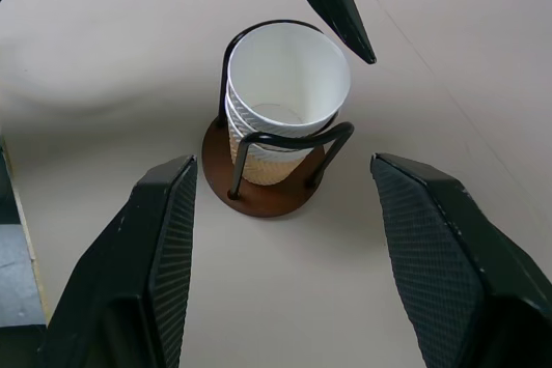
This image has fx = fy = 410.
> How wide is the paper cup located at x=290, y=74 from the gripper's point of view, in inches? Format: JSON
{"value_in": 2.9}
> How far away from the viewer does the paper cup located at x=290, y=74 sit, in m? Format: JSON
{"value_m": 0.267}
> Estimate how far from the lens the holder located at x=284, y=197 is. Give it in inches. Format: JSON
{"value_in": 12.5}
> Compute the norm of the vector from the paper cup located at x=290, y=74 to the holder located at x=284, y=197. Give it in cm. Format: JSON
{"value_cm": 10.3}
